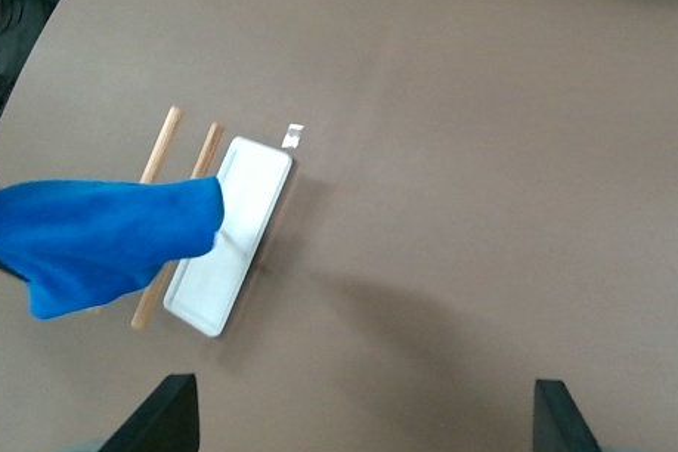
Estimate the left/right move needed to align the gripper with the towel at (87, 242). left 220 mm
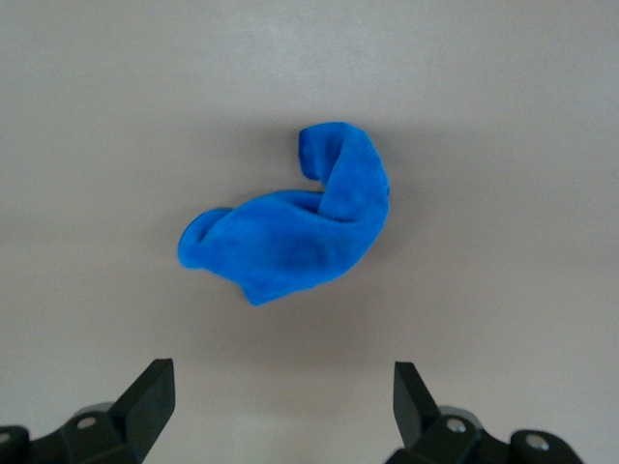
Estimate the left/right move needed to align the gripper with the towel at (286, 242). left 11 mm
